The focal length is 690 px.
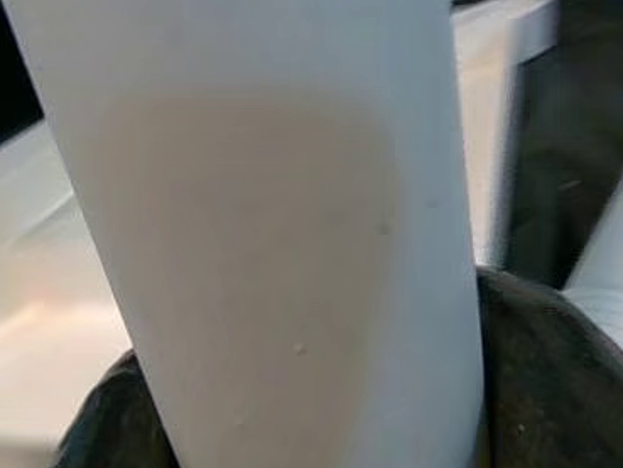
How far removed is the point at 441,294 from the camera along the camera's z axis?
6.5cm

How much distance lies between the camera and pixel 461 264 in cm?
6.7

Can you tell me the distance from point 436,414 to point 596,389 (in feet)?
0.047

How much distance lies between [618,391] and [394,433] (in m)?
0.020

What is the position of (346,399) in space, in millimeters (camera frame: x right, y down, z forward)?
(3, 15, 60)

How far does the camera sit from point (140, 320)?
6.2 cm

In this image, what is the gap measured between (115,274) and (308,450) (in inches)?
0.94

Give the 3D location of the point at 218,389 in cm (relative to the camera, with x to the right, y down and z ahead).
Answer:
(-0.8, 1.4, 6.0)

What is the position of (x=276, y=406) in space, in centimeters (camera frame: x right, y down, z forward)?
(-0.3, 1.5, 6.0)

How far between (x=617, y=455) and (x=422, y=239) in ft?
0.079

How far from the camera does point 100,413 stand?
2.49 inches

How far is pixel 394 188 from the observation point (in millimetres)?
59

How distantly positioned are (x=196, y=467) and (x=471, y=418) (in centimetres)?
2.8

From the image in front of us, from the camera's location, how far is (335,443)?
0.061 metres

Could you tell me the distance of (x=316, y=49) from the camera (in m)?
0.055

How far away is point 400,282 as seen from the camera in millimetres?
61

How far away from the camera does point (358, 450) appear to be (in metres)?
0.062
